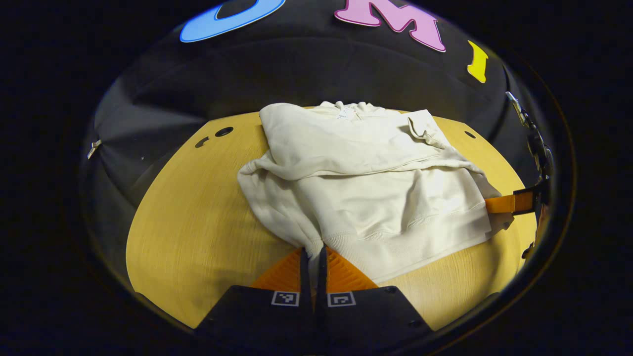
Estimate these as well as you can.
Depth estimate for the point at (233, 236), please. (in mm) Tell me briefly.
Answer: Roughly 163 mm.
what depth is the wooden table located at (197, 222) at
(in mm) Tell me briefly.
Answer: The wooden table located at (197, 222) sits about 174 mm away.
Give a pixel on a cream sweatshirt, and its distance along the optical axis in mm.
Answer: (366, 183), 197 mm
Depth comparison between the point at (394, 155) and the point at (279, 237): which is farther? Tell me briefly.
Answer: I think the point at (394, 155).
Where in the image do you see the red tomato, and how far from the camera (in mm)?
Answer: This image doesn't seem to have a red tomato in it.
